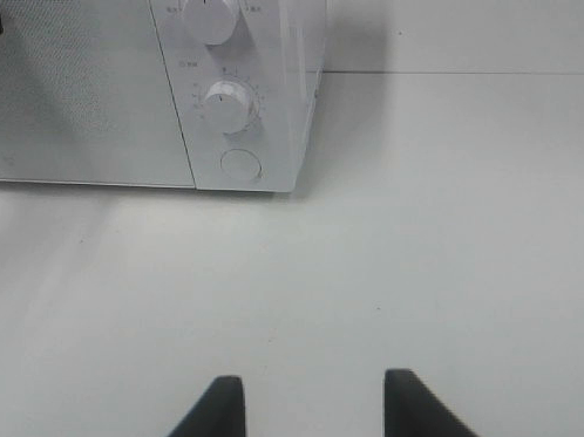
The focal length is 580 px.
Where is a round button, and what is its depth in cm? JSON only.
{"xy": [242, 166], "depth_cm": 51.0}
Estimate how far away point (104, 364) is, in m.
0.427
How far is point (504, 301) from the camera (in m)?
0.447
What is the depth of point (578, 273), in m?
0.463
